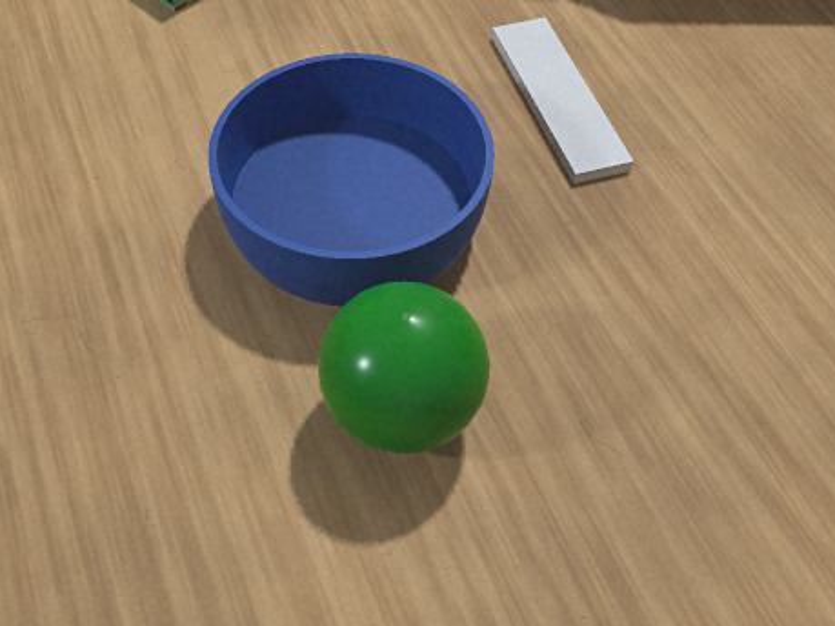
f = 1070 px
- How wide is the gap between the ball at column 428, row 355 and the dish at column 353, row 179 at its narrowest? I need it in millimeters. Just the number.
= 11
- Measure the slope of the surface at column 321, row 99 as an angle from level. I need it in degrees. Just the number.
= 81
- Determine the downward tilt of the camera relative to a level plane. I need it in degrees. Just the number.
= 54
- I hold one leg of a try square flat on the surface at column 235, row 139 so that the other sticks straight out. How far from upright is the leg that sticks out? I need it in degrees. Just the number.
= 85
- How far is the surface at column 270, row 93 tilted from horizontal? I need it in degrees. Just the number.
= 88
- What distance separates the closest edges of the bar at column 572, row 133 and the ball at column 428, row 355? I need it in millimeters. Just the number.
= 85
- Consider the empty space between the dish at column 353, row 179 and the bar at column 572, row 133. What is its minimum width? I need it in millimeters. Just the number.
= 33
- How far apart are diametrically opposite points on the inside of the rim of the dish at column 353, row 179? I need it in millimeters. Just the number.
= 81
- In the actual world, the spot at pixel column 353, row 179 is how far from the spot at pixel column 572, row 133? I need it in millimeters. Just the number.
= 77
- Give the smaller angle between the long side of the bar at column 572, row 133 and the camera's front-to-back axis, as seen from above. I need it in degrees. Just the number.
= 22
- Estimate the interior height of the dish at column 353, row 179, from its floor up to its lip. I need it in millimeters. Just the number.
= 23
